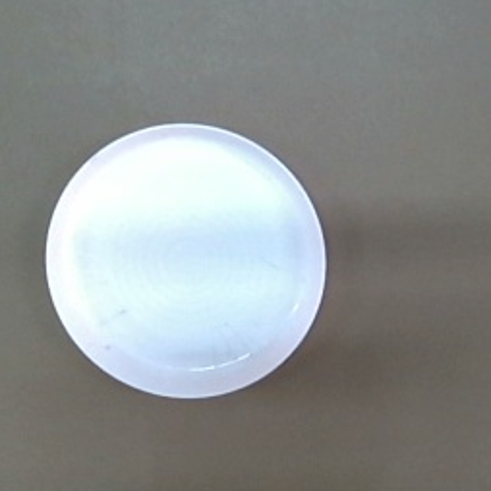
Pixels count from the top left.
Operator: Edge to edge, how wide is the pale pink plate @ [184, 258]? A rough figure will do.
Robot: About 18cm.
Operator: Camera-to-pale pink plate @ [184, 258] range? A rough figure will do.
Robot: Around 51cm.
